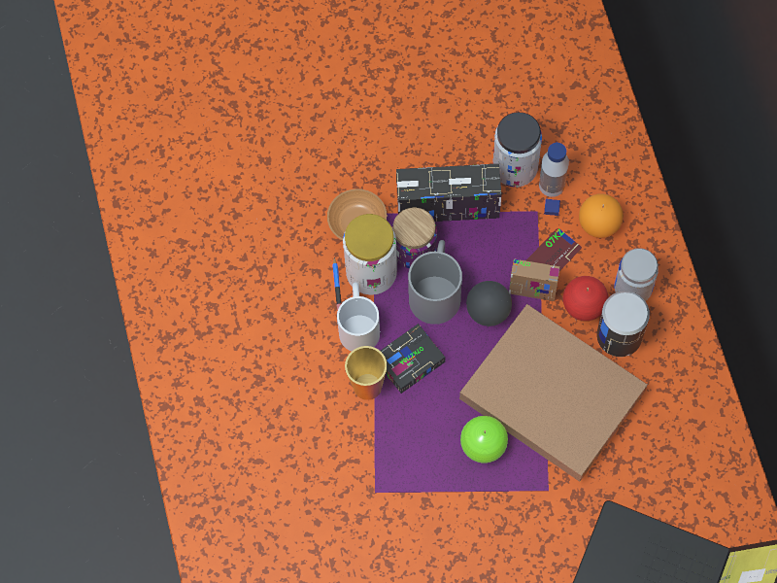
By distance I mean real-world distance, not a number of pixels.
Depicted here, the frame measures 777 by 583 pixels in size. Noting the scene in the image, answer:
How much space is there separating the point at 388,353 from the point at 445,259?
0.576 ft

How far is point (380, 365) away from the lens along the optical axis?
116.13 inches

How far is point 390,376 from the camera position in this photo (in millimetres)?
2982

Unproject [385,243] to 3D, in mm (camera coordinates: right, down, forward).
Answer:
(-5, -75, 2927)

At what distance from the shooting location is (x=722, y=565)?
2874 millimetres

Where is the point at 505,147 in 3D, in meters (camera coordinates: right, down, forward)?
(0.189, -0.233, 3.007)

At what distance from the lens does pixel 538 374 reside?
9.733ft

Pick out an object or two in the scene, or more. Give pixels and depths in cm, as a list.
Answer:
- jar (414, 235): 299.3 cm

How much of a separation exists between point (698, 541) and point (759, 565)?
0.145 metres

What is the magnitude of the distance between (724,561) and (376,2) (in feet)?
3.729

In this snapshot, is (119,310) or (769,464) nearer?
(769,464)

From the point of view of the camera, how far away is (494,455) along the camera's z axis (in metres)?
2.905

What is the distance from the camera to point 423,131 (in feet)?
10.403

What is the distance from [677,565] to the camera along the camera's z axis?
113.19 inches

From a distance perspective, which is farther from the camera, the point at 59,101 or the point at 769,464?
the point at 59,101

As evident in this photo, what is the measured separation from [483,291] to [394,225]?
6.96 inches

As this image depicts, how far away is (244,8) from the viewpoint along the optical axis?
326.6 cm

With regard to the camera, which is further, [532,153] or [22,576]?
[22,576]
